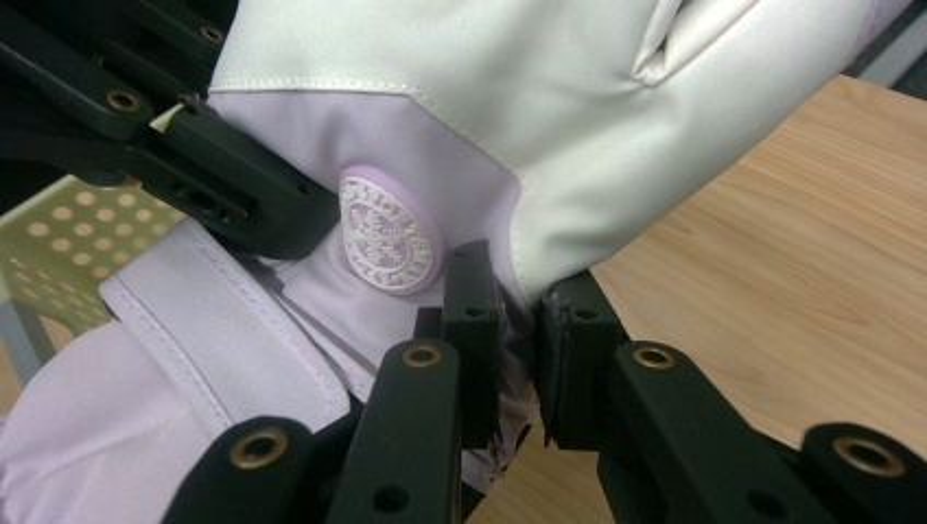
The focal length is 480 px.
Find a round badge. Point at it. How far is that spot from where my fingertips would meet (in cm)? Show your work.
Where the fingertips would meet: pixel (500, 289), depth: about 11.2 cm
Round badge: pixel (388, 230), depth: about 9.2 cm
Ahead = object depth - fingertip depth = 9.2 - 11.2 = -2.0 cm
Right of the fingertips: about -2.3 cm
Down from the fingertips: about -1.3 cm
Straight-line distance = sqrt(ahead^2 + right^2 + down^2) = sqrt((-2.0)^2 + (-2.3)^2 + (-1.3)^2) = 3.3 cm
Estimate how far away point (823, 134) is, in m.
0.318
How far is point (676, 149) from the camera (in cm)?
7.5
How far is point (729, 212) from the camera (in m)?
0.296
